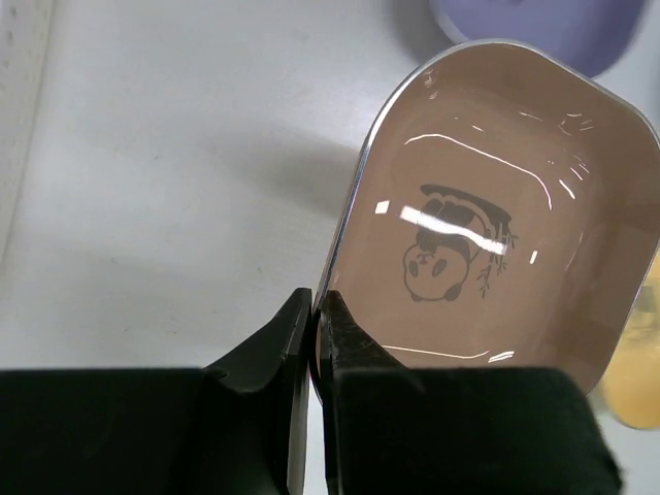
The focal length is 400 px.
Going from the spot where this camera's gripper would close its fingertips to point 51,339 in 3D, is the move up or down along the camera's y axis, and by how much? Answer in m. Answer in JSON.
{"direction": "down", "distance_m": 0.039}

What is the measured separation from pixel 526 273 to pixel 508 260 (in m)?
0.011

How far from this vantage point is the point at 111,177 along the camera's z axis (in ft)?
0.806

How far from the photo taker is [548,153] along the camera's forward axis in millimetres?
164

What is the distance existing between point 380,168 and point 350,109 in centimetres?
12.7

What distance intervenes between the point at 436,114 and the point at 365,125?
0.391 feet

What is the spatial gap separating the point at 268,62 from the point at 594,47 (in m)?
0.217

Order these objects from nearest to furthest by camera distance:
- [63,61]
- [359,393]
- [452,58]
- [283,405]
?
1. [359,393]
2. [283,405]
3. [452,58]
4. [63,61]

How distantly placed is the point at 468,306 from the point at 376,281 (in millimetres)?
43

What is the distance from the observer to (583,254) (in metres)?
0.174

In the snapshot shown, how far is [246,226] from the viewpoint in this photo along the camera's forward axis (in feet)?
0.872

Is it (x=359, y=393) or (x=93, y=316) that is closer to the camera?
(x=359, y=393)

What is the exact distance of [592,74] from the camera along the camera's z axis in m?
0.268

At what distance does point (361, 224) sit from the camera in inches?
6.20

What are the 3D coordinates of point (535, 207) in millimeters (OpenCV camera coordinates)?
(85, -19, 167)

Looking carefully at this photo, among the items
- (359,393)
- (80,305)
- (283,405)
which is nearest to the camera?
(359,393)

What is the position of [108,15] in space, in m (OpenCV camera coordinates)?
(-0.130, -0.137, 0.231)

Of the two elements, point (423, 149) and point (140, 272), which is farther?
point (140, 272)

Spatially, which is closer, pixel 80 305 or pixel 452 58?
pixel 452 58

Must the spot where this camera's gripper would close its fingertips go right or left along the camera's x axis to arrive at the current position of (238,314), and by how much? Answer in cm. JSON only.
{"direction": "left", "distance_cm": 5.8}

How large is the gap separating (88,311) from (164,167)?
105mm

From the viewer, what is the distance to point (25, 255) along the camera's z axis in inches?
9.60

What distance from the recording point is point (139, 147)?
0.246m

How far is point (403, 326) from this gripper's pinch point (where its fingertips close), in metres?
0.042

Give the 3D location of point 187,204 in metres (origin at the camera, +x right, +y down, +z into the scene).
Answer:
(-0.093, -0.031, 0.257)

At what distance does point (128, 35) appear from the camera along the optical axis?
0.234 meters

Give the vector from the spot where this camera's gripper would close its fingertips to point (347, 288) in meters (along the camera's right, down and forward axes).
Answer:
(0.011, -0.002, 0.010)
